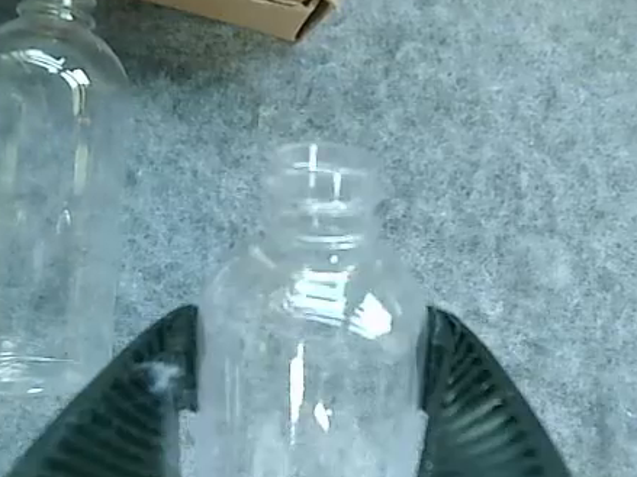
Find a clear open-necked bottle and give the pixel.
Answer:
(309, 338)

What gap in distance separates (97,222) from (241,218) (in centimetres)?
4.3

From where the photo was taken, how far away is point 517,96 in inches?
8.71

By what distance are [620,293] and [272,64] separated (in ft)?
0.474

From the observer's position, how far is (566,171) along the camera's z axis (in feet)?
0.741

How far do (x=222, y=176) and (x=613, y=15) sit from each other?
149mm

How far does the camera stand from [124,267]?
0.649 ft

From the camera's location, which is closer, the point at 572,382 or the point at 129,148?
the point at 129,148

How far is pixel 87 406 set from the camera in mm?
96

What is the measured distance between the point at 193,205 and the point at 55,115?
48mm

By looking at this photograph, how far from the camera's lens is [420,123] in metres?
0.215

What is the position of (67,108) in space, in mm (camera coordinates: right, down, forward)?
(-74, -39, 193)

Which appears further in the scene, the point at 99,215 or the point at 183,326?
the point at 99,215

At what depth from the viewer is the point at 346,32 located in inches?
8.21

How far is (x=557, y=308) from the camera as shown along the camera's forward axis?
0.227m

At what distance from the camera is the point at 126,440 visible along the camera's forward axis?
0.094 metres

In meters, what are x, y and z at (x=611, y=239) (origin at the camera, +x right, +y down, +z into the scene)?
(0.103, 0.000, 0.230)

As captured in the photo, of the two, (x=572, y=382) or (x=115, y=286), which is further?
(x=572, y=382)
